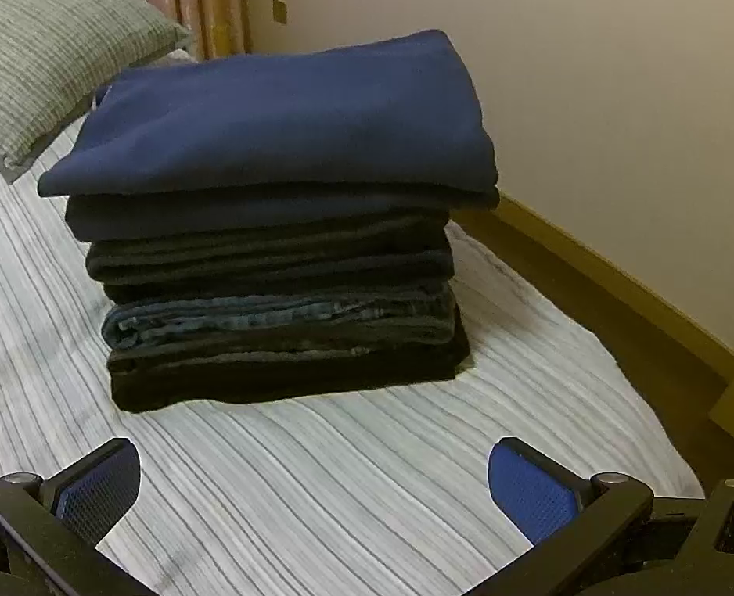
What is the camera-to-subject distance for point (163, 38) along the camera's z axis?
0.854m

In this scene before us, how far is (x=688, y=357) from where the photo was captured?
1.294 metres

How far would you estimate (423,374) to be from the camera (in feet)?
1.730

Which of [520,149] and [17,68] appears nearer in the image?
[17,68]

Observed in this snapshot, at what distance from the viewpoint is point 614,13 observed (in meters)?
1.095

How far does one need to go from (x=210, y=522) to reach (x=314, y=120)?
0.310 metres

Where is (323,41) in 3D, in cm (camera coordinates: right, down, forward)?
(-12.8, -85.2, 183.0)

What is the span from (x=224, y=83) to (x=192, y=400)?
0.913 feet

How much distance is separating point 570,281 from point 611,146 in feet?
1.215

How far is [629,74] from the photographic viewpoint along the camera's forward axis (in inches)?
44.96

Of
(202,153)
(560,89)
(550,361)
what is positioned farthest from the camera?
(560,89)

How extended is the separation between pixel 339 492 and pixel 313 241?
0.645 ft

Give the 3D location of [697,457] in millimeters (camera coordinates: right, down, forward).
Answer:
(732, 339, 1116)

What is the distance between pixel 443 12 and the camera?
4.721 feet

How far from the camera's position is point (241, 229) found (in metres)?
0.453

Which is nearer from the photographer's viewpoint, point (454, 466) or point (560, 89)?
point (454, 466)

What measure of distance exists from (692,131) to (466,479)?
1.013 metres

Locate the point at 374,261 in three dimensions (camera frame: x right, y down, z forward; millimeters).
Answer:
(6, -29, 475)

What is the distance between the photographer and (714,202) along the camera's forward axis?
1.116 m

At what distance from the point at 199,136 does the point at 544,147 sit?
3.946 ft

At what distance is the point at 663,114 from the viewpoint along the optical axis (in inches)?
44.18

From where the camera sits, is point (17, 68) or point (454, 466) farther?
point (17, 68)

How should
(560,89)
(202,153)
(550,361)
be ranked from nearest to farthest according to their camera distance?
1. (202,153)
2. (550,361)
3. (560,89)
